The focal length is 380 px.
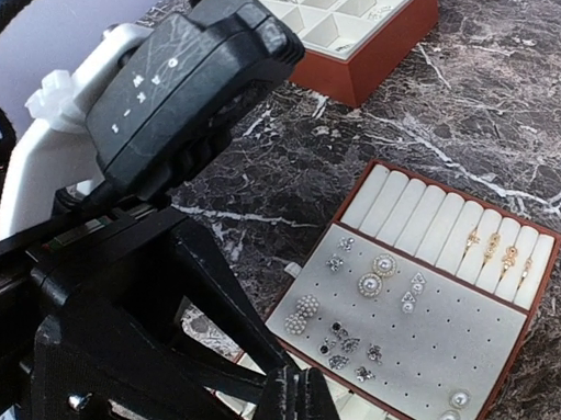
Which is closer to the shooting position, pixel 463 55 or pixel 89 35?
pixel 463 55

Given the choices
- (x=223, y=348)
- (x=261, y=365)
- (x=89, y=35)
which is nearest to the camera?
(x=261, y=365)

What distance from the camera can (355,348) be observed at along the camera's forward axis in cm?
21.8

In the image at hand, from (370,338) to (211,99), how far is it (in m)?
0.192

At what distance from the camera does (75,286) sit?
8.4cm

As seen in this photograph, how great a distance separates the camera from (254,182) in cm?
33.7

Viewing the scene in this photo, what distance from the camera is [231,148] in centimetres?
36.6

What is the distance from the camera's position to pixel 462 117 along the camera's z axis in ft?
0.988

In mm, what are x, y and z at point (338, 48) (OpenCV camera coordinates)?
(64, -178, 385)

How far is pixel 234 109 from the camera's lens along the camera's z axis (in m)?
0.085

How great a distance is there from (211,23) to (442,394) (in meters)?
0.217

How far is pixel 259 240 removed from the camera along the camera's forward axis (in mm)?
305

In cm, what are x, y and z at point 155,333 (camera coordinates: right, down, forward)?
(-4.8, 4.7, 13.3)

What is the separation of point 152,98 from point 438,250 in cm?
21.5

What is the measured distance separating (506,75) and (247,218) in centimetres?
28.7

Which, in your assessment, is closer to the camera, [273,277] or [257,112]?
[273,277]

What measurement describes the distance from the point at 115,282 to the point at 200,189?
9.99 inches

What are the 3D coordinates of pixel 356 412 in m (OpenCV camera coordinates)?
(0.047, 0.129, 0.212)

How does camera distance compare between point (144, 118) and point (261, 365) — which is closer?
point (144, 118)

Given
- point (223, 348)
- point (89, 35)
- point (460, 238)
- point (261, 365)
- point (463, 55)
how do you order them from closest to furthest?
point (261, 365)
point (460, 238)
point (223, 348)
point (463, 55)
point (89, 35)

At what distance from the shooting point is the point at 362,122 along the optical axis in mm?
333

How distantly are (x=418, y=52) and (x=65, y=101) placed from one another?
37.2 centimetres

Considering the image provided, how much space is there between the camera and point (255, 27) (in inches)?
2.68
